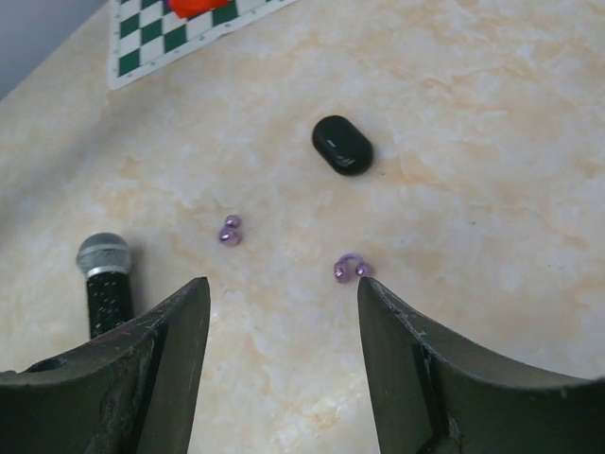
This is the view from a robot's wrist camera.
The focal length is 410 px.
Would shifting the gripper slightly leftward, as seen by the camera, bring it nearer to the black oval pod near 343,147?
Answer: no
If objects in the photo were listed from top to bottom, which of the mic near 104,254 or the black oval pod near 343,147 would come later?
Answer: the mic
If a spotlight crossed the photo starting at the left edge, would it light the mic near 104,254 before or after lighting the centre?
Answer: before
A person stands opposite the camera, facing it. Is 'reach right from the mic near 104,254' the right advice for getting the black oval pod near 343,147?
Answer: no
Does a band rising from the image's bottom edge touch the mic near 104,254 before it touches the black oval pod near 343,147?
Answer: yes
